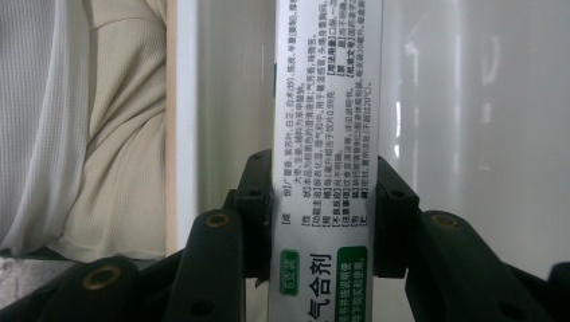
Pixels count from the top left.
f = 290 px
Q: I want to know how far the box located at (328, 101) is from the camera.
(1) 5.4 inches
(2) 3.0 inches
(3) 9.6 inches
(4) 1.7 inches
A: (2) 3.0 inches
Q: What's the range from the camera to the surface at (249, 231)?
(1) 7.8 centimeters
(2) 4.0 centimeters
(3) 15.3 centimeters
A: (1) 7.8 centimeters
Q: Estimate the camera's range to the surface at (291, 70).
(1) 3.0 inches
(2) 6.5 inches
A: (1) 3.0 inches
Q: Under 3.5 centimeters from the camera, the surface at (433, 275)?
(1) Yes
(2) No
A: (2) No
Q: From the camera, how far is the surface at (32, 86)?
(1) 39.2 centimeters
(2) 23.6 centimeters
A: (2) 23.6 centimeters
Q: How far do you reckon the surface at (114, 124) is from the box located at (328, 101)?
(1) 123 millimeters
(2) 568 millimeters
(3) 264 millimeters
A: (3) 264 millimeters
